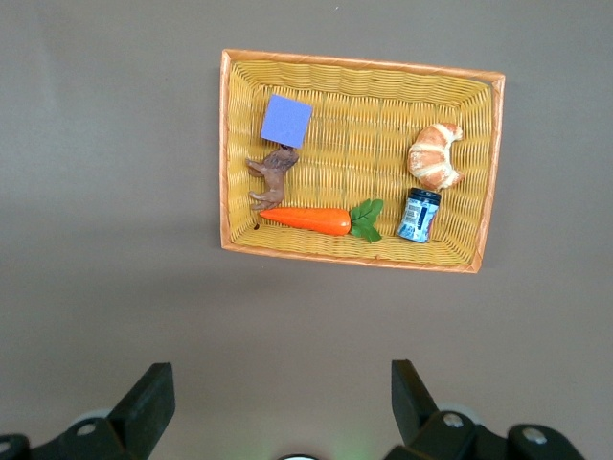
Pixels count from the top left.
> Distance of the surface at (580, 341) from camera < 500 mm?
no
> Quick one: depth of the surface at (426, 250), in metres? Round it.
approx. 0.58 m
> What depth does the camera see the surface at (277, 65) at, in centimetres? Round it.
approx. 52 cm
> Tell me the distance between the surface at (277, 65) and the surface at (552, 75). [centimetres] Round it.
approx. 42 cm
